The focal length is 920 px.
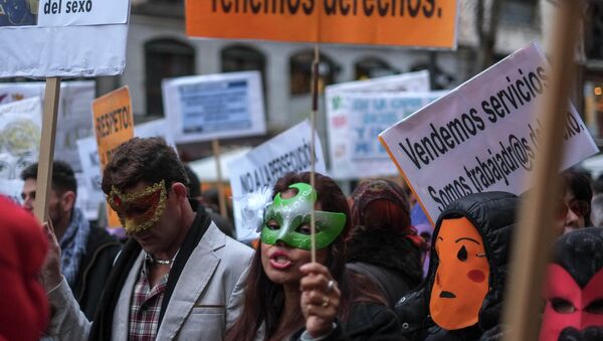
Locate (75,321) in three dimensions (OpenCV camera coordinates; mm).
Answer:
(-826, 552, 3365)

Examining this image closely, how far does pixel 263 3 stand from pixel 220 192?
320 cm

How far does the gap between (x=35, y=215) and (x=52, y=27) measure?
2.69ft

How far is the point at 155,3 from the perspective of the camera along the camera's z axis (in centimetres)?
2589

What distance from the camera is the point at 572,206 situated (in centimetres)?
411

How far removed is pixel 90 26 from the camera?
356 centimetres

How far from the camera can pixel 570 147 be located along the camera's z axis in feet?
12.4

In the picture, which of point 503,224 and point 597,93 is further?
point 597,93

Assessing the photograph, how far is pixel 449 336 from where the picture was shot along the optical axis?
9.93ft

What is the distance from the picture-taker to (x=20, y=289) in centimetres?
211

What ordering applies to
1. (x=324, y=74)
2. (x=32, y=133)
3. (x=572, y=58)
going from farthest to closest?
(x=324, y=74) > (x=32, y=133) > (x=572, y=58)

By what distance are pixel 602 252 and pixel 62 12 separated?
88.6 inches

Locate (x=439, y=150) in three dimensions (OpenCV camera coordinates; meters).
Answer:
(0.57, -0.08, 3.78)

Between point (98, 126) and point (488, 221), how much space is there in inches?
148

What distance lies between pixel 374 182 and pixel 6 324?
2312mm

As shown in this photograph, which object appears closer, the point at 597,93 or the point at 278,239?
the point at 278,239

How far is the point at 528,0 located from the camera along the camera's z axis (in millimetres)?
30453

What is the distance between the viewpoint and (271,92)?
2775 cm

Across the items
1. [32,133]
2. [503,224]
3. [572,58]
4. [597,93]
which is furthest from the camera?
[32,133]

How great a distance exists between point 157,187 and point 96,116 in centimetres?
296

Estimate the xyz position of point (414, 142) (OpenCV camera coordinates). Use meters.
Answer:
(0.46, -0.12, 3.77)

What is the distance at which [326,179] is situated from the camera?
10.1 feet

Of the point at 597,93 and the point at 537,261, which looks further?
the point at 597,93
